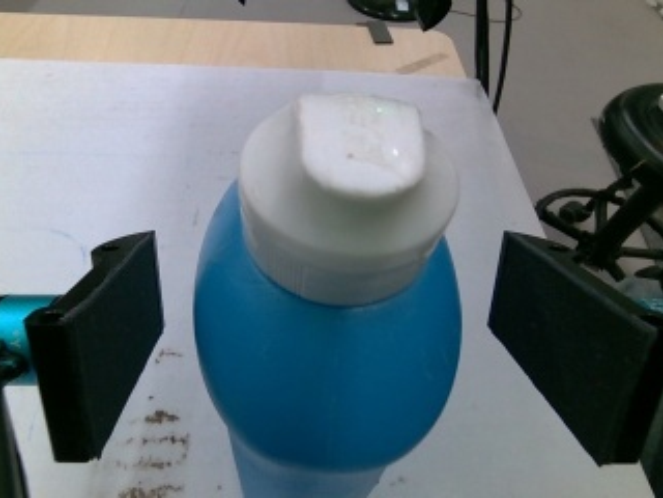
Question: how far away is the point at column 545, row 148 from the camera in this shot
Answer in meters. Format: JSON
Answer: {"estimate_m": 1.649}

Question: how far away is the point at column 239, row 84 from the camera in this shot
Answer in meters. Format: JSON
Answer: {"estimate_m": 0.394}

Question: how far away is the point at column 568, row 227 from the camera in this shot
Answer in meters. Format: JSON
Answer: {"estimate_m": 1.241}

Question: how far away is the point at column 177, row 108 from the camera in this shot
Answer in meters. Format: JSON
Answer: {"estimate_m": 0.365}

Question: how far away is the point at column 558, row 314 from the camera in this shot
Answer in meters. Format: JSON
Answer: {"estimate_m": 0.088}

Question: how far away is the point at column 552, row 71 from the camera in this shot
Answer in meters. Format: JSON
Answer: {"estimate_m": 1.957}

